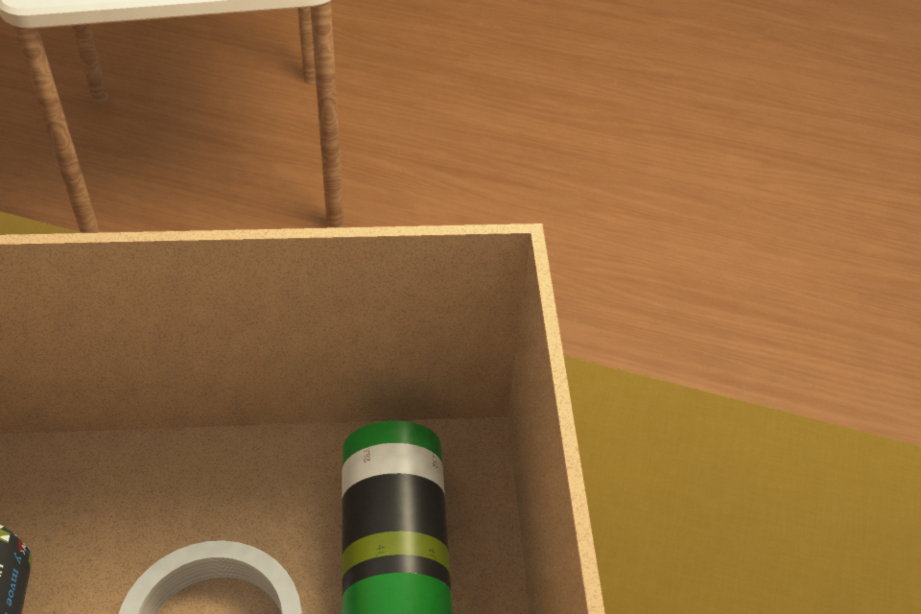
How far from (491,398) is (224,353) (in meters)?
0.164

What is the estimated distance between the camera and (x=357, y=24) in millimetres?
2151

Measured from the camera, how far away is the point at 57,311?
0.588m

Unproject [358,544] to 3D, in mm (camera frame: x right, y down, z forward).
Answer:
(-54, 125, 577)

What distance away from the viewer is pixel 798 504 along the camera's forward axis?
0.667m

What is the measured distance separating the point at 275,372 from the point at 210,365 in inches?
1.48

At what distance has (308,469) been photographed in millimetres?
663

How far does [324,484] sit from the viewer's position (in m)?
0.657

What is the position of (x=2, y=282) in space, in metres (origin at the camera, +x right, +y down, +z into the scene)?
(-0.236, -0.013, 0.567)

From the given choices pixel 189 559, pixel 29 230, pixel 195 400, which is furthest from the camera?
pixel 29 230

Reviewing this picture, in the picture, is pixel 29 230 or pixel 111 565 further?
pixel 29 230

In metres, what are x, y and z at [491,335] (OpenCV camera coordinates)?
(0.018, 0.016, 0.629)

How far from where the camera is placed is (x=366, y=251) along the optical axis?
568mm

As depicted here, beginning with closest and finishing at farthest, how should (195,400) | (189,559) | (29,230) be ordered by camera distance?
(189,559) → (195,400) → (29,230)

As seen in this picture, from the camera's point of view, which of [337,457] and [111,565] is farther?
[337,457]

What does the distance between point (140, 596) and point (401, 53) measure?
1.646 metres

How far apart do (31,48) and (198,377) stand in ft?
3.154

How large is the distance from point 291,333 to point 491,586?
182 millimetres

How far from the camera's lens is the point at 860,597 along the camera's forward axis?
0.629 m

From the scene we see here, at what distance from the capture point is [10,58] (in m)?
2.042

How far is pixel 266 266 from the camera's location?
572 millimetres

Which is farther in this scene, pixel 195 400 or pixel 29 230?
pixel 29 230

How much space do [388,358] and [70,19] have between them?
97.0cm
